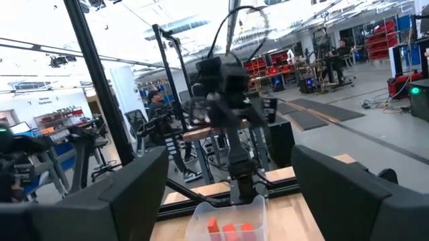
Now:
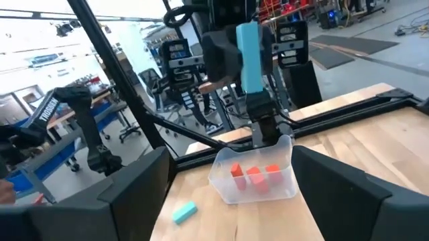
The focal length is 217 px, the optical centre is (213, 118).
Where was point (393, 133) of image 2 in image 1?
hidden
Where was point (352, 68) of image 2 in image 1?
[326, 132]
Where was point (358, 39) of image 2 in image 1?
[331, 106]
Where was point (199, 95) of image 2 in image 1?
[182, 142]
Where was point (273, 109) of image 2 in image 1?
[251, 169]
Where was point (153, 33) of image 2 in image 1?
[145, 75]
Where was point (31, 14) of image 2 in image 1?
[31, 46]
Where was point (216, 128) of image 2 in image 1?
[194, 176]
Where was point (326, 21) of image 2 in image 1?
[304, 87]
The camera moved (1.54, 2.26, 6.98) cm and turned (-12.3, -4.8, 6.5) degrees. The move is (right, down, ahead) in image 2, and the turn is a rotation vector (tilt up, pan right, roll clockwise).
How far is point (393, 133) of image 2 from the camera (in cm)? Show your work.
Same point in image 1: hidden, so can't triangulate
Depth ≈ 50.3 cm
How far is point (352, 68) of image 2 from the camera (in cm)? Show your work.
Same point in image 1: (326, 132)
Lens distortion: small
Corrected for the turn = (326, 132) rotated by (12.3, 4.8, -6.5) degrees = (351, 70)
Parallax in y = 70 - 68 = 2 px, too small to triangulate
Depth ≈ 307.8 cm
